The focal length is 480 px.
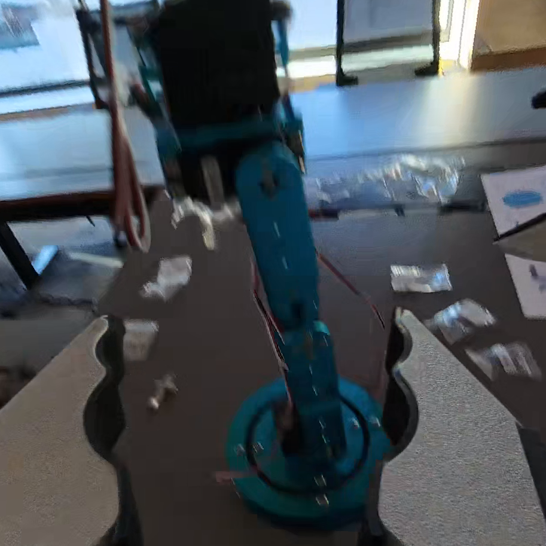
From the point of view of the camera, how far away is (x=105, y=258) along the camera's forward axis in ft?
8.709

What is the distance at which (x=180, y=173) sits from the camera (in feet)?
0.645

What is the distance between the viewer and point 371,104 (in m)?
2.022

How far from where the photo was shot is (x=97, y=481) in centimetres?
7.4

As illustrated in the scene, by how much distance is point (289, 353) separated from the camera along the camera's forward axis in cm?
24.5

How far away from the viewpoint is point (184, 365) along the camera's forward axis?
50.8 cm

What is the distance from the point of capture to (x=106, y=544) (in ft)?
0.207

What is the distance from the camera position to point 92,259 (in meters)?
2.656

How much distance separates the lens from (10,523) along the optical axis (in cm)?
6.5

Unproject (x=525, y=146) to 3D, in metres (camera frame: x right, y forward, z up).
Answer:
(0.369, 0.768, 0.176)
